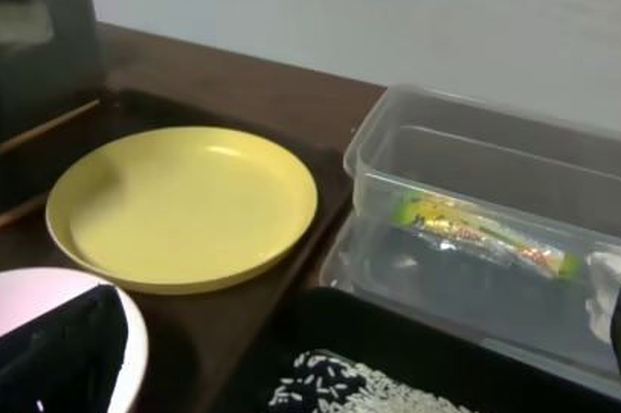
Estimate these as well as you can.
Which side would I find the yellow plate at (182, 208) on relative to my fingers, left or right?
left
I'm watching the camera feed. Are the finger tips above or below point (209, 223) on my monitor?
below
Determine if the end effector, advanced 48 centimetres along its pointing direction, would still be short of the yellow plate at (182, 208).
no
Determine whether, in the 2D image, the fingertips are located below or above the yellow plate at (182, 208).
below
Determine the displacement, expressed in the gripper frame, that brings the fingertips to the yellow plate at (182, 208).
13.4 centimetres to the left / 12.5 centimetres down / 24.6 centimetres forward
